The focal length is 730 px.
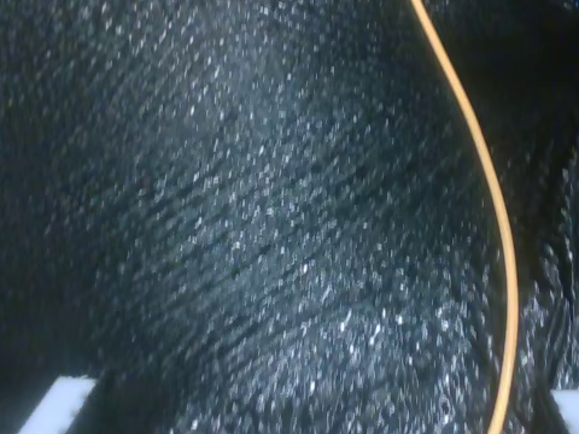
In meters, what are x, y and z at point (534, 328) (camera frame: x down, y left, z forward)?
(0.062, -0.137, 0.405)

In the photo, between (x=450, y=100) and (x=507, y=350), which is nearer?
(x=507, y=350)

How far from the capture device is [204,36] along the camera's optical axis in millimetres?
489

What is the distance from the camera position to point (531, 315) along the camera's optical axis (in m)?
0.408

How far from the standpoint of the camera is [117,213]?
44.8 centimetres

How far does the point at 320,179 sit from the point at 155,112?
0.115 metres

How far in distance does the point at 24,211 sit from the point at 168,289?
10.3cm

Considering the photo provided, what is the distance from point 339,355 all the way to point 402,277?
5.8 centimetres

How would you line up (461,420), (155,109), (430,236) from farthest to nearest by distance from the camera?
(155,109), (430,236), (461,420)

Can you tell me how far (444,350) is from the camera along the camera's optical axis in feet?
1.327

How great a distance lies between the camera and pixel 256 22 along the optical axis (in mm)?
492

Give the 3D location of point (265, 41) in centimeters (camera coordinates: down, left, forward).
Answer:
(-11.6, 1.5, 48.7)

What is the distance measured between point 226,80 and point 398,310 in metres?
0.187

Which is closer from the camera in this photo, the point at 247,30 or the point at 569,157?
the point at 569,157

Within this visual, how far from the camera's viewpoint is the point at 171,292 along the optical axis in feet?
1.402

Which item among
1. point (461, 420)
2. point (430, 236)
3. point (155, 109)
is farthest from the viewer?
point (155, 109)

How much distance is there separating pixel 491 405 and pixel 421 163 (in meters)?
0.150

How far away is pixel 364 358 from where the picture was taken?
40.5 centimetres

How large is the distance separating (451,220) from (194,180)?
0.518ft

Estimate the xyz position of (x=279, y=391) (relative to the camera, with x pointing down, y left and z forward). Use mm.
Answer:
(95, 5, 403)

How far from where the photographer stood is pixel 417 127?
0.463 meters

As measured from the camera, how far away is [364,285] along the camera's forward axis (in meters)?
0.421
